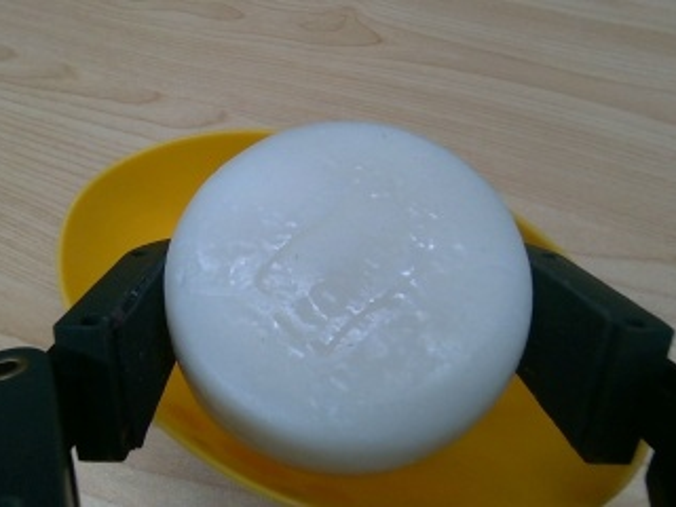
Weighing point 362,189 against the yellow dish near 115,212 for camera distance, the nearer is point 362,189.
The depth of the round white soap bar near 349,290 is three inches.
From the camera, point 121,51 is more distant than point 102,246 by four inches.
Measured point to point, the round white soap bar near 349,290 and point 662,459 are two inches apart.
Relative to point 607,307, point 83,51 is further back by five inches.
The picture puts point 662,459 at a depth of three inches.
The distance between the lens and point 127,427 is three inches.
